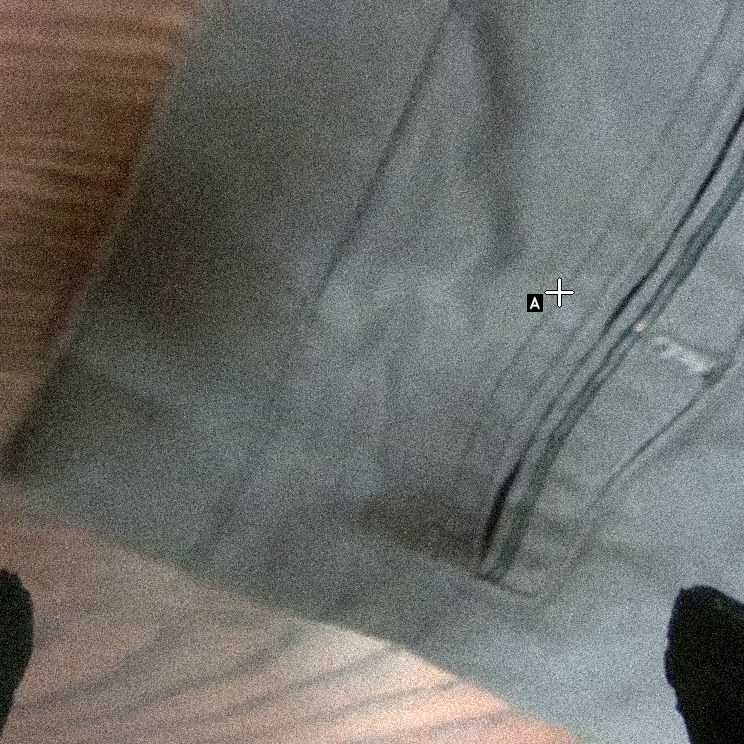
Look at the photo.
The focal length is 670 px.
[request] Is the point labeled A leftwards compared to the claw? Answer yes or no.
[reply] no
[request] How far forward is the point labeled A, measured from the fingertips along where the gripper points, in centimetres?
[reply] About 7.0 centimeters.
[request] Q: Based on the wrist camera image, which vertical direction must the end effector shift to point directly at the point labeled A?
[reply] Should be up.
